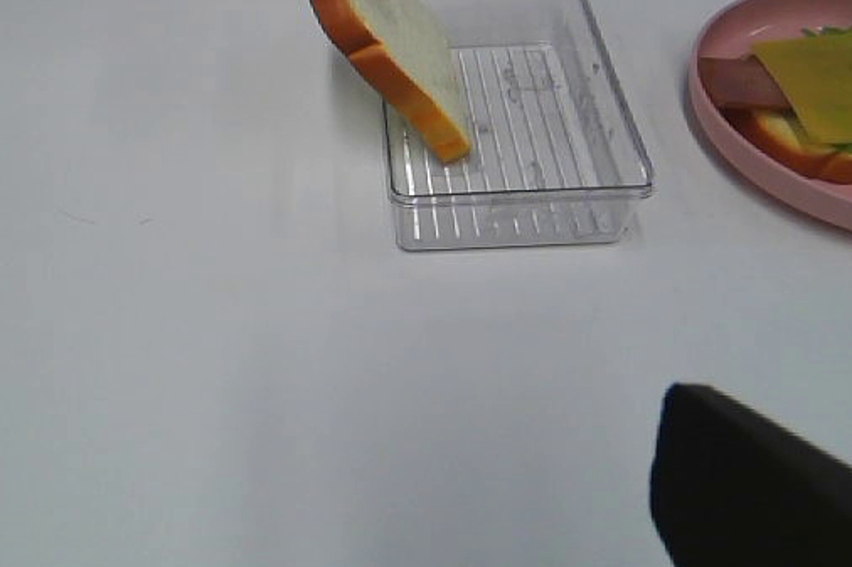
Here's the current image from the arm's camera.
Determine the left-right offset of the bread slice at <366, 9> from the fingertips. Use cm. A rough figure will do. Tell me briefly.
The TCP must translate sideways to align with the bread slice at <366, 9>, by 3cm right.
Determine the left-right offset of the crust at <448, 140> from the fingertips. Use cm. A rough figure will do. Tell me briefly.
The TCP must translate sideways to align with the crust at <448, 140>, by 8cm right.
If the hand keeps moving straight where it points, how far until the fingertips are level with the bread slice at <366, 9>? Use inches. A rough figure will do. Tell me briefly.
Along the tool axis, the bread slice at <366, 9> sits beyond the tool tip by 14in.
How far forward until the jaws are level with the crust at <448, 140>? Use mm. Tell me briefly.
Along the gripper's pointing direction, the crust at <448, 140> lies ahead of the fingertips by 361mm.
